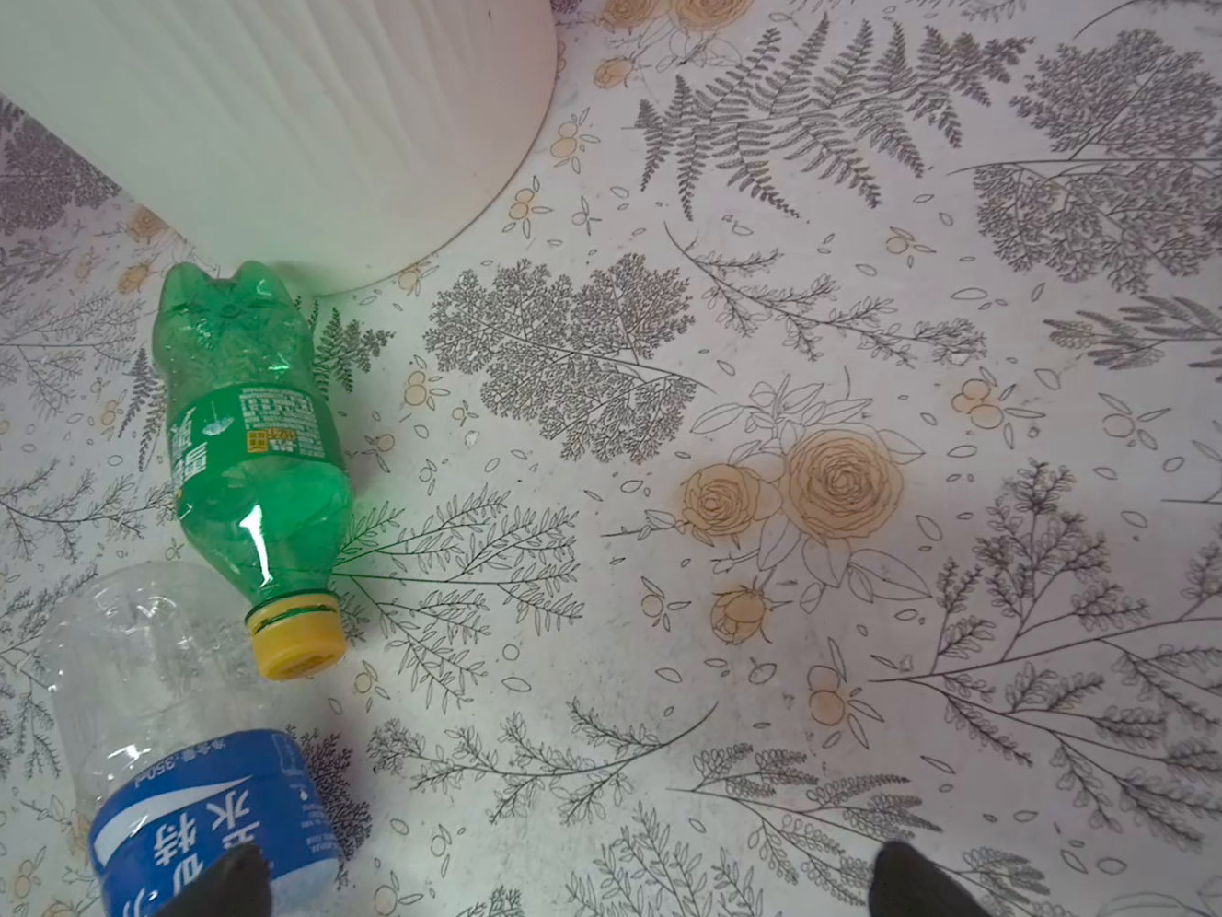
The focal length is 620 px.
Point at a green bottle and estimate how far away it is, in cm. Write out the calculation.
Position in the image: (263, 491)
Opposite edges: (231, 278), (290, 677)
Apparent size = √((290 − 231)² + (677 − 278)²) = 403 px
True size ≈ 15.2 cm
Distance = focal length × true size / apparent size = 620 × 15.2 / 403 = 23.4 cm
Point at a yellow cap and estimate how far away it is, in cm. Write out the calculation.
Position in the image: (294, 625)
Opposite edges: (288, 596), (308, 674)
Apparent size = √((308 − 288)² + (674 − 596)²) = 81 px
True size ≈ 2.7 cm
Distance = focal length × true size / apparent size = 620 × 2.7 / 81 = 20.7 cm
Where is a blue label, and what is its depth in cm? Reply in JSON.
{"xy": [226, 794], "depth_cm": 18.7}
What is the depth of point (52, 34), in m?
0.184
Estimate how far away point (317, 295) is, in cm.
31.0
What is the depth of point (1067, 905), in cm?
16.8
